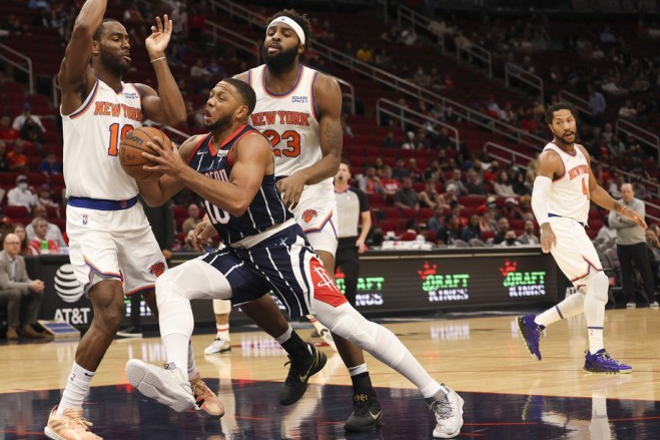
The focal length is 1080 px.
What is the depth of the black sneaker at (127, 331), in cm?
1268.8
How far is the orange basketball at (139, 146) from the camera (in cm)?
509.8
